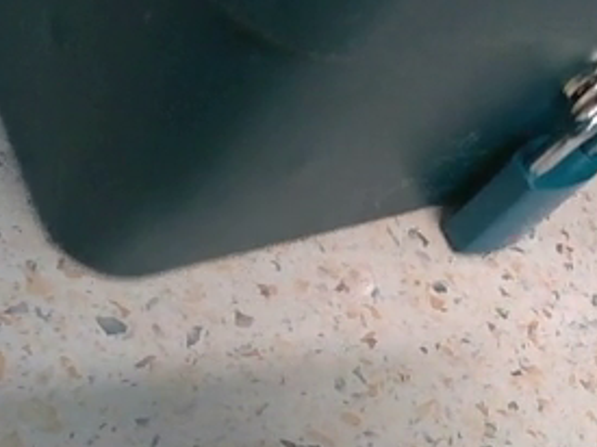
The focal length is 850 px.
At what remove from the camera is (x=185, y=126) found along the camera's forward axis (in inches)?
3.83

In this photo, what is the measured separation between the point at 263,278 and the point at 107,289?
2.7 centimetres

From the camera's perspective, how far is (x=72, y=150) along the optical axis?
11.4 centimetres

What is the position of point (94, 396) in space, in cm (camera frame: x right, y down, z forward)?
(-2.8, 2.4, 11.8)

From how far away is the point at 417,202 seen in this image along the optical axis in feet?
0.523

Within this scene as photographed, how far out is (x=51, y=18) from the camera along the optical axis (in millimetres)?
110

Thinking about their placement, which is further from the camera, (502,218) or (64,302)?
(502,218)

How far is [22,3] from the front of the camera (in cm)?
11.5

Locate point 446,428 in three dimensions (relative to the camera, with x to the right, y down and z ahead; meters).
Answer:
(0.025, 0.035, 0.143)

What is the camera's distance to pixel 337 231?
15.3 centimetres

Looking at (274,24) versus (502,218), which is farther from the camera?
(502,218)

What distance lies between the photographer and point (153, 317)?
128mm

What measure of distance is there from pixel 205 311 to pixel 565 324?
7.9 cm

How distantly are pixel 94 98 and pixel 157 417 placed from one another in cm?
4.6

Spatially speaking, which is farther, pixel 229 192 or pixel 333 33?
pixel 229 192

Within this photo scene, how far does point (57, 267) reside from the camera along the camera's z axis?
0.124m

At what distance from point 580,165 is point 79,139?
3.41 inches

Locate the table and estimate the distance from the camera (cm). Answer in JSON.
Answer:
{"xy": [400, 400], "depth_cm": 14.2}
